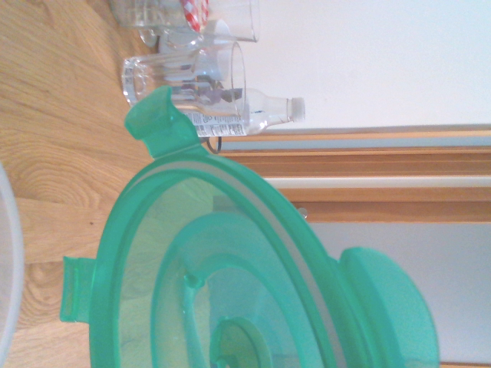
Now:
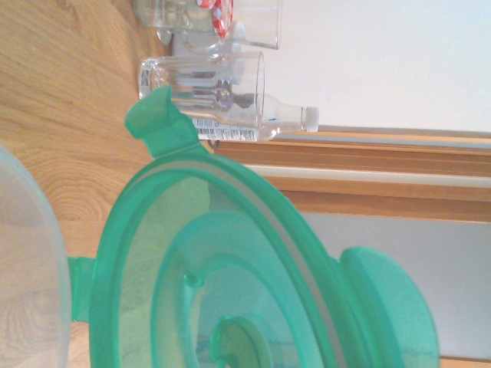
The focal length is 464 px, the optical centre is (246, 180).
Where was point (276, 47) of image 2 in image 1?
[254, 39]
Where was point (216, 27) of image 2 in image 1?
[189, 20]
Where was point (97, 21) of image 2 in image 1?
[71, 18]
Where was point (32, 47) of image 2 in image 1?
[3, 37]
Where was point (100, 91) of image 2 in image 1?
[79, 84]
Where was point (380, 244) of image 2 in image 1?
[402, 250]
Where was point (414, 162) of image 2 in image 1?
[429, 164]
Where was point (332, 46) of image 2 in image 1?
[320, 43]
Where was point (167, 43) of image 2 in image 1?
[152, 45]
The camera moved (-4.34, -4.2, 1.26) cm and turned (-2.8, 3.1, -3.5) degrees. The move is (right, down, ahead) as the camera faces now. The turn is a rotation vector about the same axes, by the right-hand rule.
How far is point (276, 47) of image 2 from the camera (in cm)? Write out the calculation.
In image 1: (254, 39)
Lens distortion: small
Without the rotation = (254, 39) rotated by (2.8, -3.1, 3.5) degrees = (238, 14)
Shift in x = 238 - 276 = -38 px
Pixels from centre = 238 - 246 = -8 px
Depth = (focal length * move right - pixels from centre * move ahead) / shift = (464 * (-4.34) - (-8) * 1.26) / (-38) = (-2013.76 - (-10.08)) / (-38) = -2003.68 / (-38) = 52.7 cm
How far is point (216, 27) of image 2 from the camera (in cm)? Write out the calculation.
In image 1: (189, 20)
Lens distortion: small
Without the rotation = (189, 20) rotated by (2.8, -3.1, 3.5) degrees = (173, -11)
Shift in x = 173 - 216 = -43 px
Pixels from centre = 173 - 246 = -73 px
Depth = (focal length * move right - pixels from centre * move ahead) / shift = (464 * (-4.34) - (-73) * 1.26) / (-43) = (-2013.76 - (-91.98)) / (-43) = -1921.78 / (-43) = 44.7 cm
